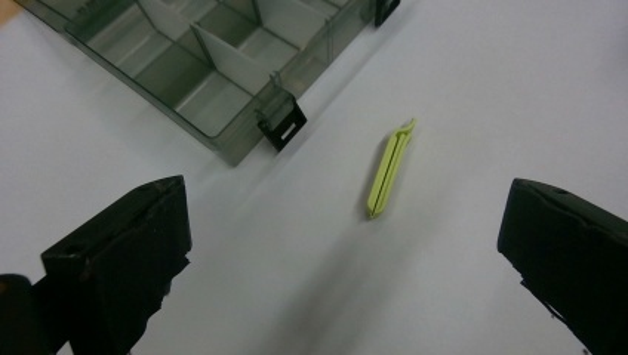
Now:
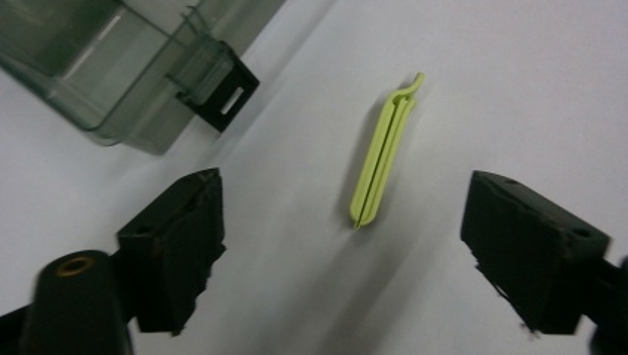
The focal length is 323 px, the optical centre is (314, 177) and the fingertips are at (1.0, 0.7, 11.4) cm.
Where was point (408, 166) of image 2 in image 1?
[406, 180]
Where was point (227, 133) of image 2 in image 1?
[281, 154]
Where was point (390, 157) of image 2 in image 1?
[394, 170]
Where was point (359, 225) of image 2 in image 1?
[373, 214]
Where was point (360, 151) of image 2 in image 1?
[374, 168]
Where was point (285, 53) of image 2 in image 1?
[323, 104]
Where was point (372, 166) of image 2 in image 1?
[382, 175]
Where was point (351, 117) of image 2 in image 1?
[367, 146]
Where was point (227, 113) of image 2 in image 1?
[284, 139]
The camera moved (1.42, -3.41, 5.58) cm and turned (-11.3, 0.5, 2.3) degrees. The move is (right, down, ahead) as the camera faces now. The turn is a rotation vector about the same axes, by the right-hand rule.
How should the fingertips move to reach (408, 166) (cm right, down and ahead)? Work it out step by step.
Match in image 1: (406, 180)
Lens distortion: small
Corrected for the turn = (406, 180) rotated by (11.3, -0.5, -2.3) degrees = (403, 112)
Shift in y = 112 - 166 = -54 px
Pixels from centre = 112 - 177 = -65 px
Depth = (focal length * move down - pixels from centre * move ahead) / shift = (323 * (-3.41) - (-65) * 5.58) / (-54) = (-1101.43 - (-362.7)) / (-54) = -738.73 / (-54) = 13.7 cm
Right of the camera = (x - centre x) * depth / focal length = (408 - 314) * 13.7 / 323 = 4.0 cm
Down from the camera = (y - centre y) * depth / focal length = (166 - 177) * 13.7 / 323 = -0.5 cm
Offset = (right, down, depth) - fingertips = (4.0, -0.5, 13.7) - (1.0, 0.7, 11.4) = (3.0, -1.2, 2.3) cm
Between the fingers? no
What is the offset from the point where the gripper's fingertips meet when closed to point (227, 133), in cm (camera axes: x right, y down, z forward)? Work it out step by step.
Match in image 1: (281, 154)
Lens distortion: small
Corrected for the turn = (281, 154) rotated by (11.3, -0.5, -2.3) degrees = (275, 90)
Shift in x = 275 - 227 = 48 px
Pixels from centre = 275 - 314 = -39 px
Depth = (focal length * move right - pixels from centre * move ahead) / shift = (323 * 1.42 - (-39) * 5.58) / 48 = (458.66 - (-217.62)) / 48 = 676.28 / 48 = 14.1 cm
Right of the camera = (x - centre x) * depth / focal length = (227 - 314) * 14.1 / 323 = -3.8 cm
Down from the camera = (y - centre y) * depth / focal length = (133 - 177) * 14.1 / 323 = -1.9 cm
Offset = (right, down, depth) - fingertips = (-3.8, -1.9, 14.1) - (1.0, 0.7, 11.4) = (-4.8, -2.6, 2.7) cm
Between the fingers? no
